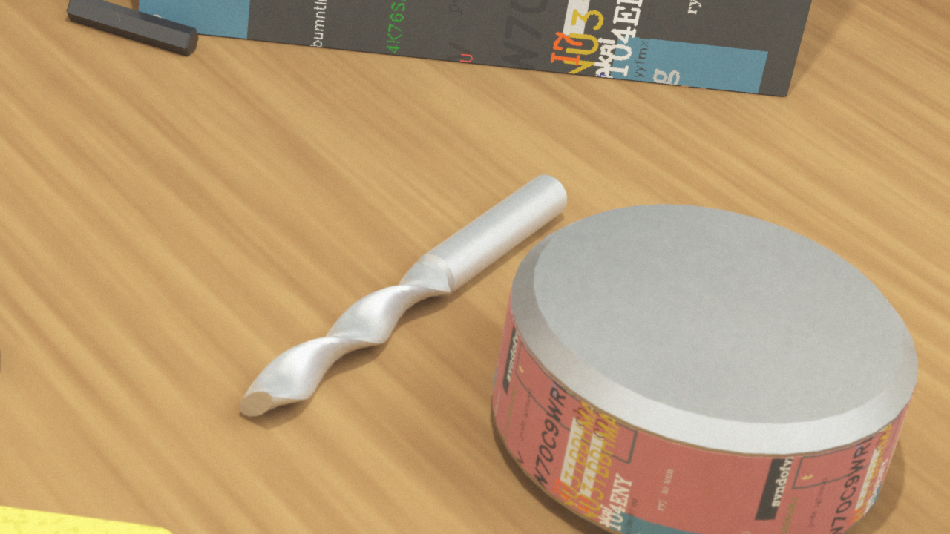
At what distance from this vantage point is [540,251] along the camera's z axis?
40.9 centimetres

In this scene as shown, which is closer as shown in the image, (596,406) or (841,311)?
(596,406)

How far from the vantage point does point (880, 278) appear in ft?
1.59

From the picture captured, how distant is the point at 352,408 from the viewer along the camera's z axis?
412 millimetres

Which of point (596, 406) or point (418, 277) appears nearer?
point (596, 406)

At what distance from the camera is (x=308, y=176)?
48.7 centimetres

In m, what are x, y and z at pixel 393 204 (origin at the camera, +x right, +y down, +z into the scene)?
(-0.020, -0.015, 0.482)

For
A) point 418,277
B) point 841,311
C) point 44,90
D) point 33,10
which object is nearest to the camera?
point 841,311

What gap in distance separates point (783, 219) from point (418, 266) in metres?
0.11

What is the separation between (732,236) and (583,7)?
135mm

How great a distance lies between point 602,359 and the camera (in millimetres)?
379

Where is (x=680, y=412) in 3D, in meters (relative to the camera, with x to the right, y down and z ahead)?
(0.039, 0.028, 0.369)

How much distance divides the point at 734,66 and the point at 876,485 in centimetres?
18.5

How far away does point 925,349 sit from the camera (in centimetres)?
46.1

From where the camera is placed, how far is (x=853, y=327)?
401mm

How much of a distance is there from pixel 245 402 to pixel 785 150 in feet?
0.64

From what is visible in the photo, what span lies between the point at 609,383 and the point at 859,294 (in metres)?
0.07

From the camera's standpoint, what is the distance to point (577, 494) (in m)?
0.39

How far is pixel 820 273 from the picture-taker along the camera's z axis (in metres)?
0.42

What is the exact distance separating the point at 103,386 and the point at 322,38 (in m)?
0.17

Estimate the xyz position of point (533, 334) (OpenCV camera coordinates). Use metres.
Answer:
(0.012, 0.013, 0.387)

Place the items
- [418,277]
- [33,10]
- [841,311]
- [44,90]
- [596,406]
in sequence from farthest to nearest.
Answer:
[33,10] > [44,90] > [418,277] > [841,311] > [596,406]
